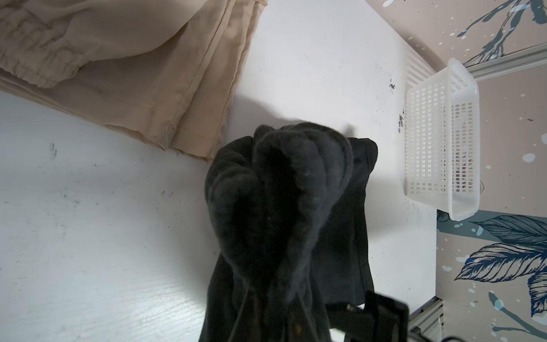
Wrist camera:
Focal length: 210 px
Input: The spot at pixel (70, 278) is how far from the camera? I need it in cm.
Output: 17.9
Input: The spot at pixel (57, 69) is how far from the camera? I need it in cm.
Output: 15.4
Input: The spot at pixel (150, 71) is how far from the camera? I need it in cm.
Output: 20.3
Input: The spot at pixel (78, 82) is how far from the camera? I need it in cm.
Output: 17.7
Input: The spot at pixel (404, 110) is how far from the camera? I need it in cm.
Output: 56.6
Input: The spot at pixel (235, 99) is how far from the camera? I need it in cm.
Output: 27.1
